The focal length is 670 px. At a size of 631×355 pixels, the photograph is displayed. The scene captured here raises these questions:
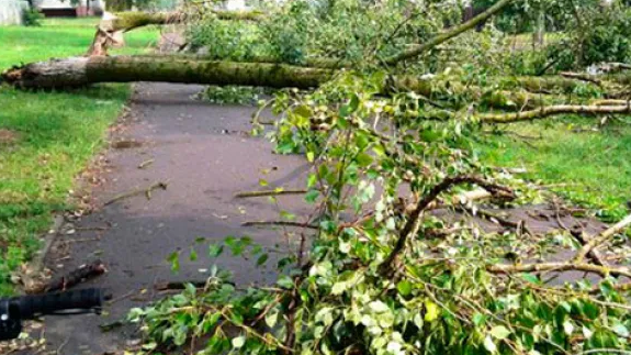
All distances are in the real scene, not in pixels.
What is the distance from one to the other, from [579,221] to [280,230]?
2.76m

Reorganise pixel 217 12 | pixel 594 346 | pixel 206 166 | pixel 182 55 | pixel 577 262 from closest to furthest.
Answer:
pixel 594 346
pixel 577 262
pixel 206 166
pixel 182 55
pixel 217 12

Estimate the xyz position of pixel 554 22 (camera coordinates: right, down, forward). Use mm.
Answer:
(4236, -2742, 11610)

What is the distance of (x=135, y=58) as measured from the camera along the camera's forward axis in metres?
13.2

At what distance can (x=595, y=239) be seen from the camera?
3.38 metres

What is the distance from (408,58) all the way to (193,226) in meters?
2.70

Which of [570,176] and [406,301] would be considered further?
[570,176]

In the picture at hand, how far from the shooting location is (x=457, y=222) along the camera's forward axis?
4215mm

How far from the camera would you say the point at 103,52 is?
15.9 m

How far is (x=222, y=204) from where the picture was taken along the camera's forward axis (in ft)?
22.6

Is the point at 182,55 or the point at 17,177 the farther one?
the point at 182,55

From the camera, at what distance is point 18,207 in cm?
626

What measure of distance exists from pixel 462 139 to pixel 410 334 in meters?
1.06

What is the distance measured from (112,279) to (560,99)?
395 centimetres

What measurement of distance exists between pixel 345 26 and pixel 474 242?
9386 millimetres

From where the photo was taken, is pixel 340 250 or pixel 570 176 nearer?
pixel 340 250

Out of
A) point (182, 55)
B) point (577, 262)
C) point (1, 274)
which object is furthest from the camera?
point (182, 55)

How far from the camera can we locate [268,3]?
1515 centimetres

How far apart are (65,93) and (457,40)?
8.01 metres

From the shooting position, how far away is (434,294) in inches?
120

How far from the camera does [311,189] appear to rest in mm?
3806

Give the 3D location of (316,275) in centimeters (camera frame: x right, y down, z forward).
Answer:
(1, 46, 322)

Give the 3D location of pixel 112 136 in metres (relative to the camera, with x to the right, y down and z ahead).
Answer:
(-3.01, -0.61, 10.28)
